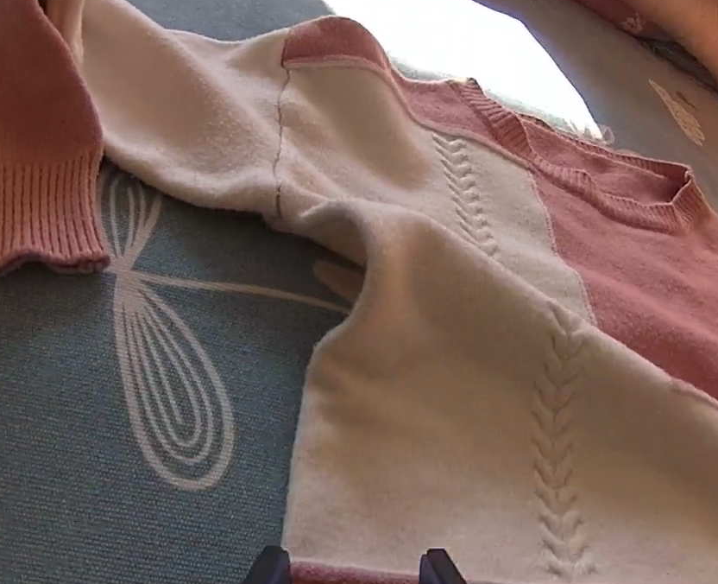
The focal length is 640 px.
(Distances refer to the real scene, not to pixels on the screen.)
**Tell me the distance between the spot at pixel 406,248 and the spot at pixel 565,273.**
12.3cm

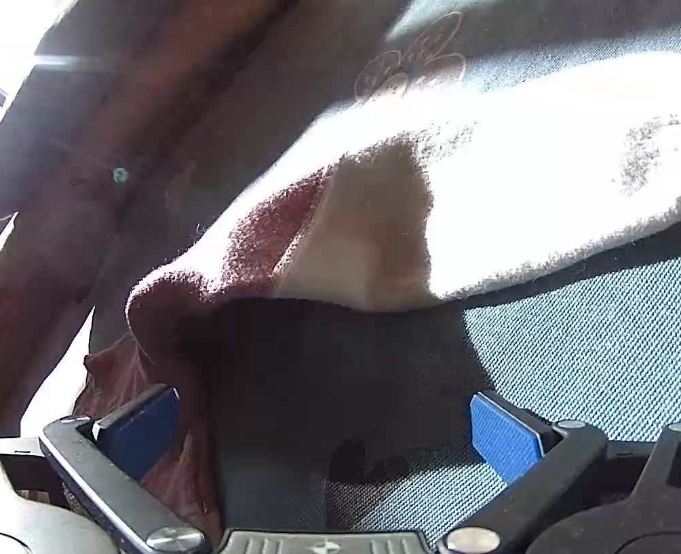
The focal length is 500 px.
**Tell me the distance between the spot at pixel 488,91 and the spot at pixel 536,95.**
3.7cm

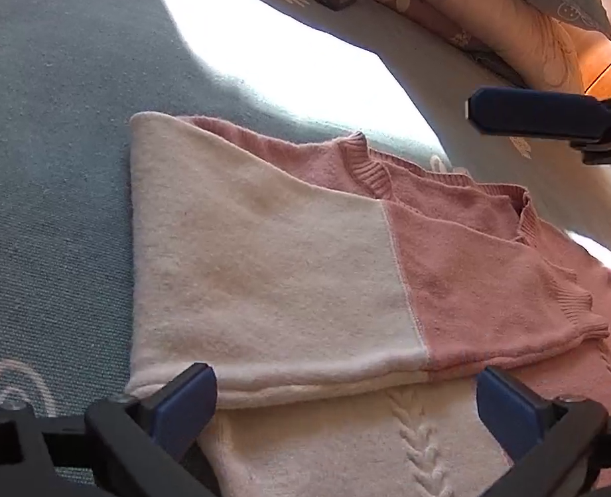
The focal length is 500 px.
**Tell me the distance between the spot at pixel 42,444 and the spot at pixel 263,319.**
13.3cm

